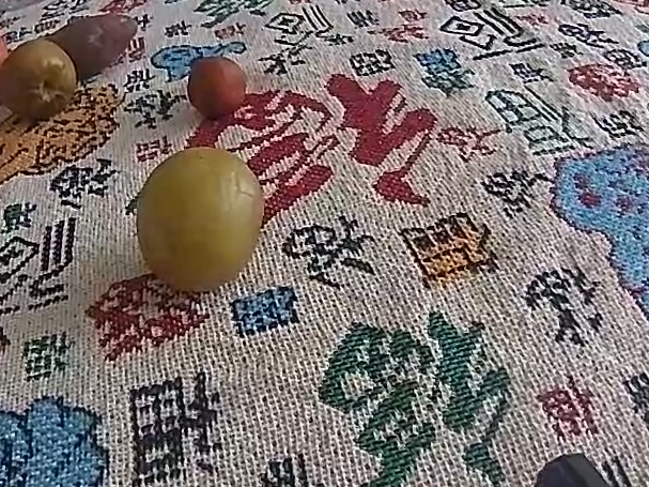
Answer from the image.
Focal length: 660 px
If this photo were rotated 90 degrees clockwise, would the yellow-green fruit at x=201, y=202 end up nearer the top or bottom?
Top.
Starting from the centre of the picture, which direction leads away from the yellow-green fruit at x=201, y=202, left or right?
Right.
